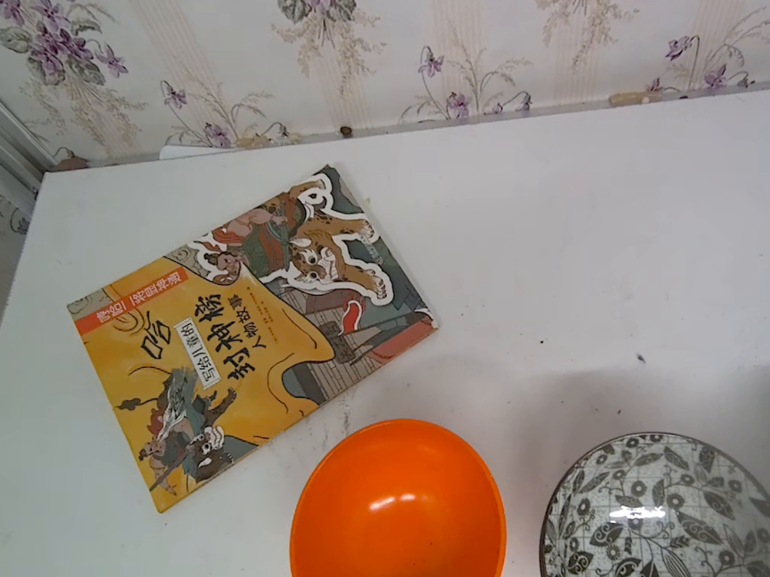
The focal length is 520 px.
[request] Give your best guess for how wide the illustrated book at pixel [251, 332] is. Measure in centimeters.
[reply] 23.0 centimeters
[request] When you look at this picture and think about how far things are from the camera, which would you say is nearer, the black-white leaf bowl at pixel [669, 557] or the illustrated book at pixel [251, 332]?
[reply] the black-white leaf bowl
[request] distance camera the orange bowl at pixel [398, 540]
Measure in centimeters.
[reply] 30.7 centimeters
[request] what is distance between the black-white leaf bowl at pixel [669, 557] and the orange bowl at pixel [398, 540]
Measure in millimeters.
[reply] 156 millimeters
